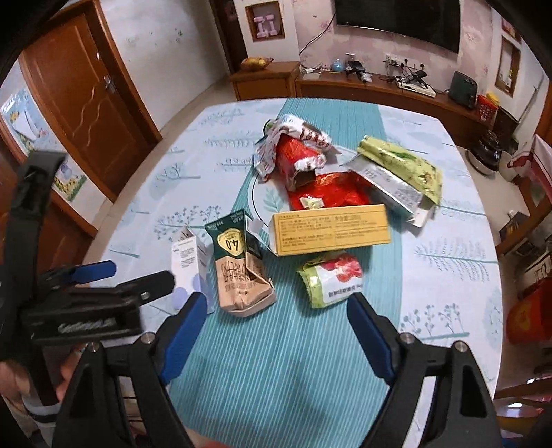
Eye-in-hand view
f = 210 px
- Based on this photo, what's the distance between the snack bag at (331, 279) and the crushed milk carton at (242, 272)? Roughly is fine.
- Approximately 0.09 m
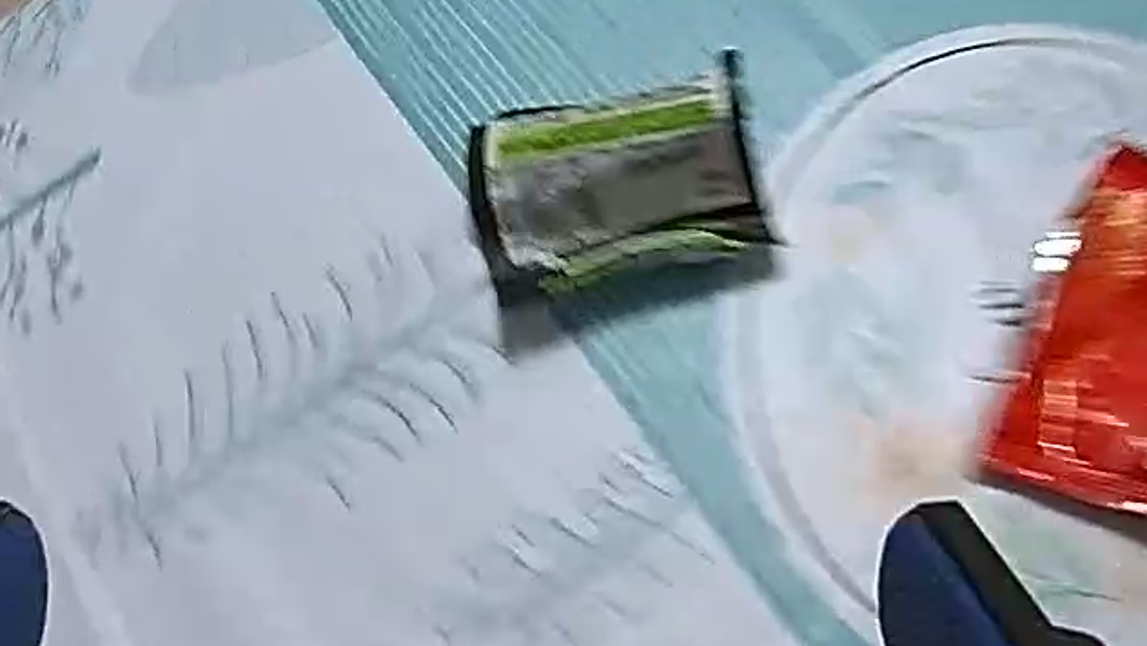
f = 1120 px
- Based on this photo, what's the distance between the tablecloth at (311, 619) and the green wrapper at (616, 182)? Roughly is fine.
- Approximately 0.14 m
